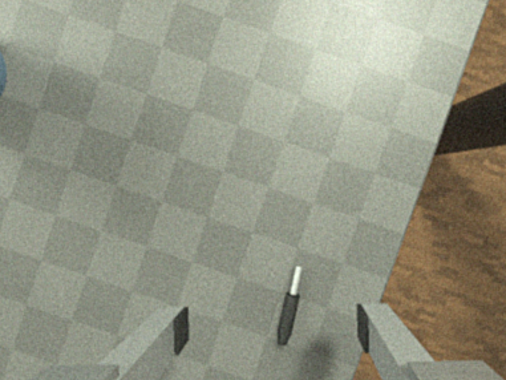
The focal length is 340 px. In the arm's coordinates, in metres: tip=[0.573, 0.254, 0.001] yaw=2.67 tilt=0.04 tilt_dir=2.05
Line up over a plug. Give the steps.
Plug: pixel (288, 310)
Where the gripper would land: (273, 285)
Gap right in the picture ≈ 0.009 m
Gap up in the picture ≈ -0.013 m
Picture right, in the arm's axes = (cos(yaw), sin(yaw)) = (cos(2.67), sin(2.67)) = (-0.891, 0.454)
Picture up, in the arm's axes = (-sin(yaw), cos(yaw)) = (-0.454, -0.891)
Move = gap right × picture right + gap up × picture up = 0.009 × (-0.891, 0.454) + (-0.013) × (-0.454, -0.891) = (-0.002, 0.016) m
Target = tip + move = (0.573, 0.254) + (-0.002, 0.016) = (0.571, 0.270) m
Length of the move = √((-0.002)² + 0.016²) = 0.016 m
Lined up before moving (within 0.02 m)? 0.016 < 0.02, so yes
